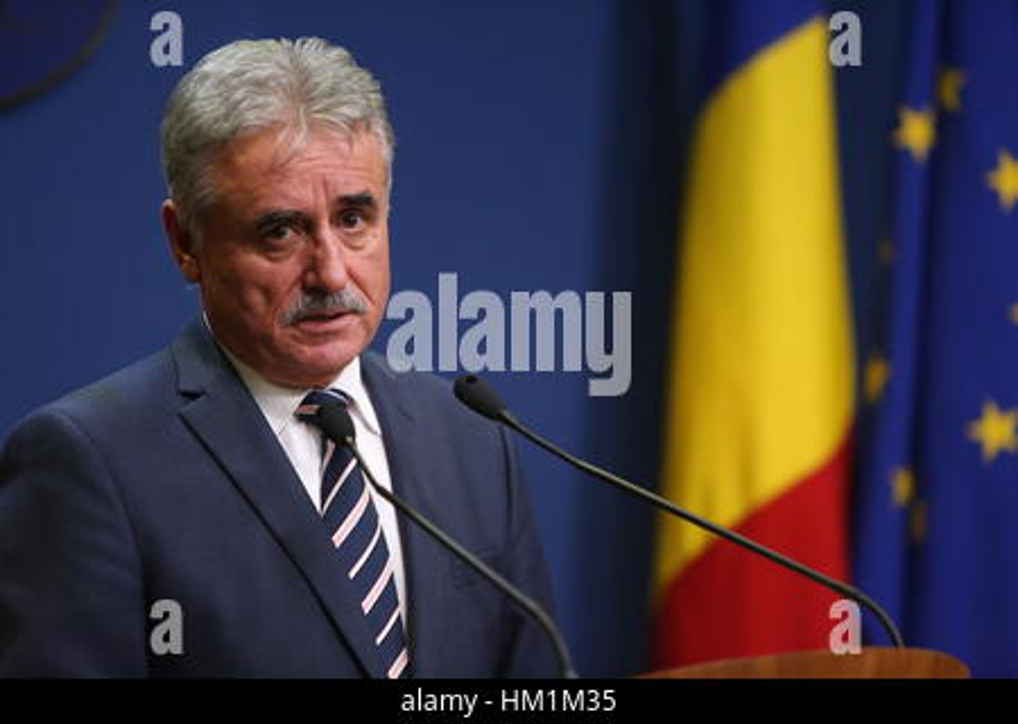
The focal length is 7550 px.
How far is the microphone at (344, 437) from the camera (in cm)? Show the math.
Edges: (314, 405), (576, 672)
Physical size across the line of sight ~ 27.0 cm
Apparent size = sqrt((576 - 314)**2 + (672 - 405)**2) = 374 px
Depth = focal length * physical size / apparent size = 7550 * 27.0 / 374 = 545.1 cm
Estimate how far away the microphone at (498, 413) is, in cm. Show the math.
Edges: (454, 381), (898, 631)
Physical size across the line of sight ~ 37.5 cm
Apparent size = sqrt((898 - 454)**2 + (631 - 381)**2) = 510 px
Depth = focal length * physical size / apparent size = 7550 * 37.5 / 510 = 555.1 cm
